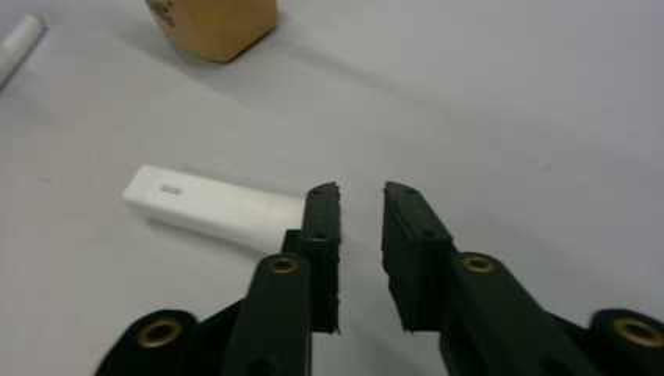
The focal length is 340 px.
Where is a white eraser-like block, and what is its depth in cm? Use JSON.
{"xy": [248, 215], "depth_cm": 13.1}
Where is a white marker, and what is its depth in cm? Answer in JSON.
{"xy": [19, 43], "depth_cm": 23.7}
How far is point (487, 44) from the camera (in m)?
0.19
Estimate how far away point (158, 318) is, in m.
0.06
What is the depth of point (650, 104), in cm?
15.8
